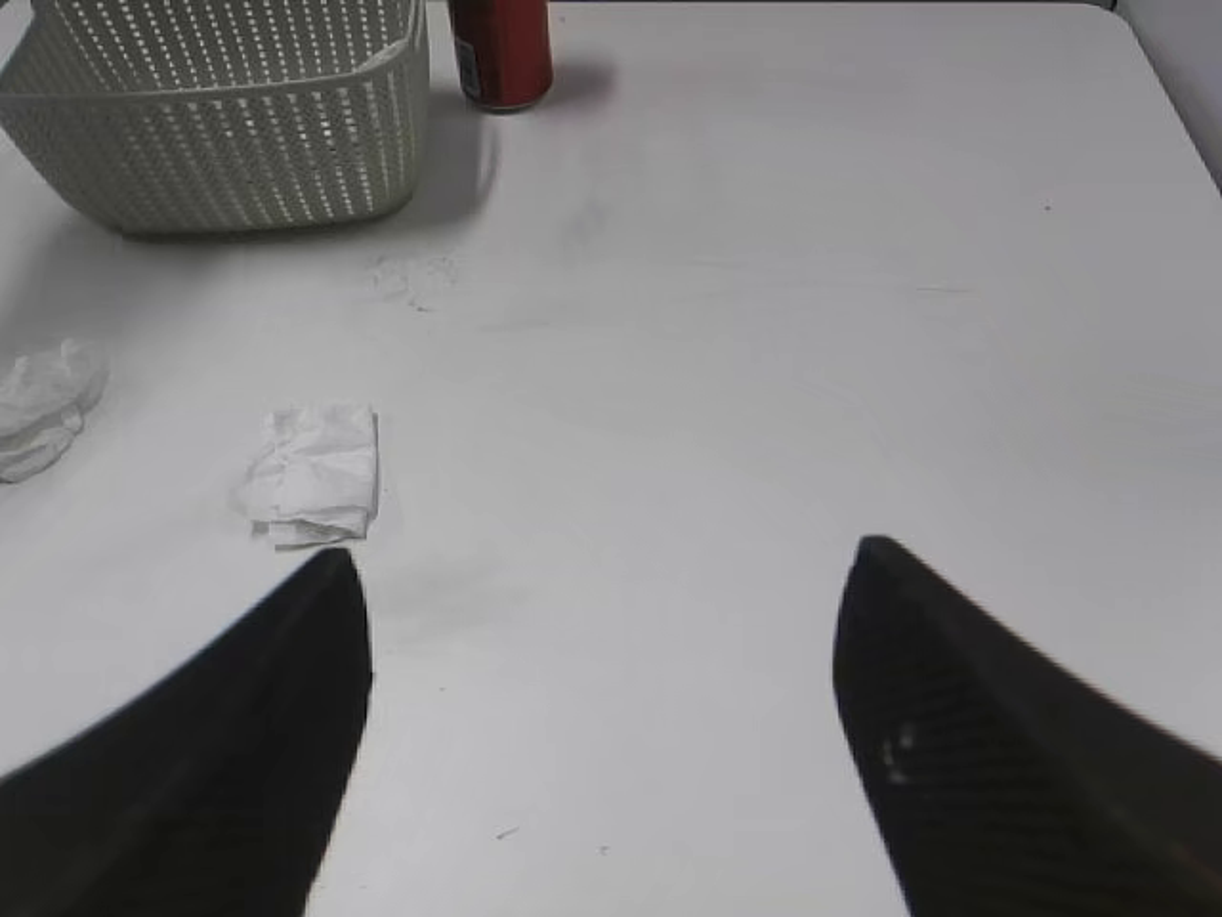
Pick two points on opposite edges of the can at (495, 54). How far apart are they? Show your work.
Actual size ≈ 5.2 cm
Edge pixels: (457, 58), (548, 50)
Apparent size = sqrt((548 - 457)^2 + (58 - 50)^2) = 91 px
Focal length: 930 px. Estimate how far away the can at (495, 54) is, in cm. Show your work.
Depth = focal length * actual size / apparent size = 930 * 5.2 / 91 = 53.1 cm
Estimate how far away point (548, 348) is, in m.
0.433
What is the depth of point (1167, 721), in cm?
31.1
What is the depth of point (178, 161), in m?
0.437
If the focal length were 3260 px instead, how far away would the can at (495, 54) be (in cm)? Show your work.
Depth = focal length * actual size / apparent size = 3260 * 5.2 / 91 = 186.3 cm
